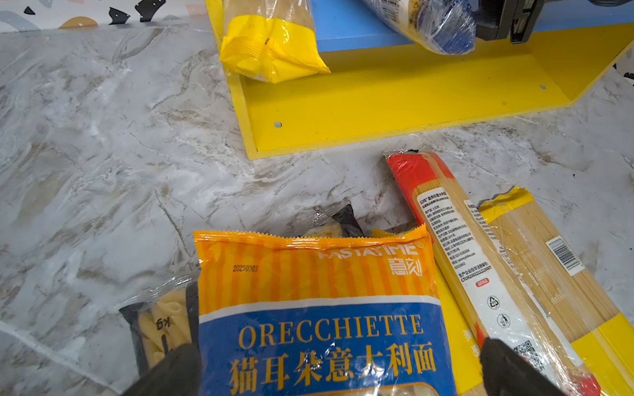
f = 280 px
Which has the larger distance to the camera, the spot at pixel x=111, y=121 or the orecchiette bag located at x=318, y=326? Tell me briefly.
The more distant is the spot at pixel x=111, y=121.
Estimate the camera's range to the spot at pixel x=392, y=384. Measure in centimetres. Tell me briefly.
Maybe 16.4 cm.
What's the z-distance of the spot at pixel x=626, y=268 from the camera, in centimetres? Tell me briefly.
Looks like 30.7 cm.
